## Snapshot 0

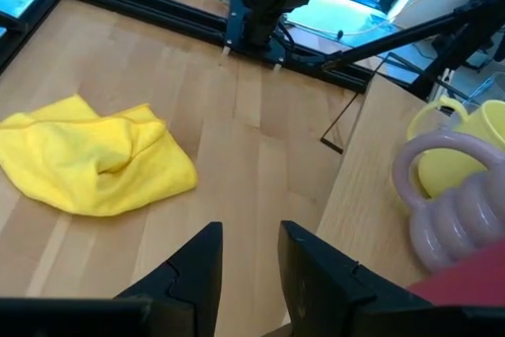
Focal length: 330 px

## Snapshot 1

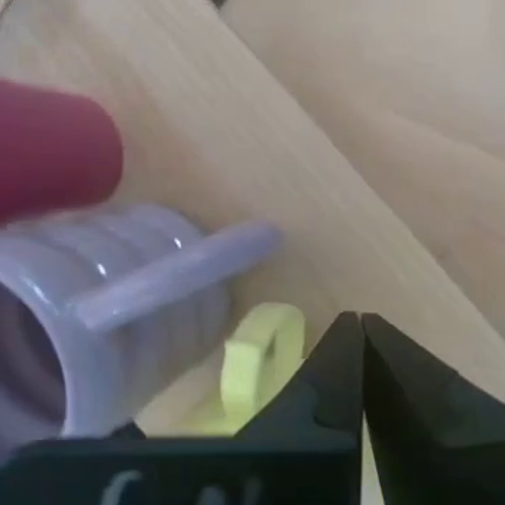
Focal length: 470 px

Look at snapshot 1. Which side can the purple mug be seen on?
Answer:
Left.
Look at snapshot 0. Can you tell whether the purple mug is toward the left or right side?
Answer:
Right.
